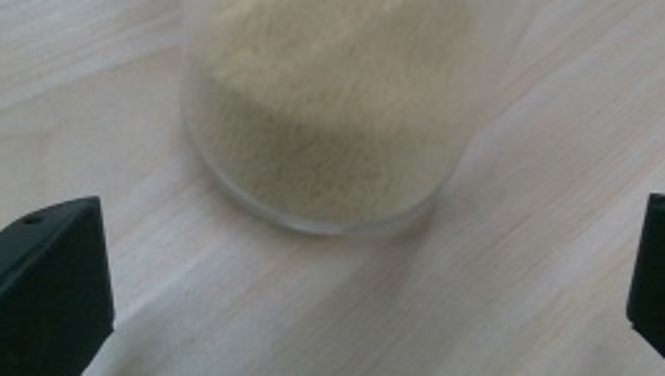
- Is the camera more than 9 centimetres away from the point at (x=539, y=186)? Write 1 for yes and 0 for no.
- 1
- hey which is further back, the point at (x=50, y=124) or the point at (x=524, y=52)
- the point at (x=524, y=52)
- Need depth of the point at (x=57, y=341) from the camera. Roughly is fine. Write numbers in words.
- eight centimetres
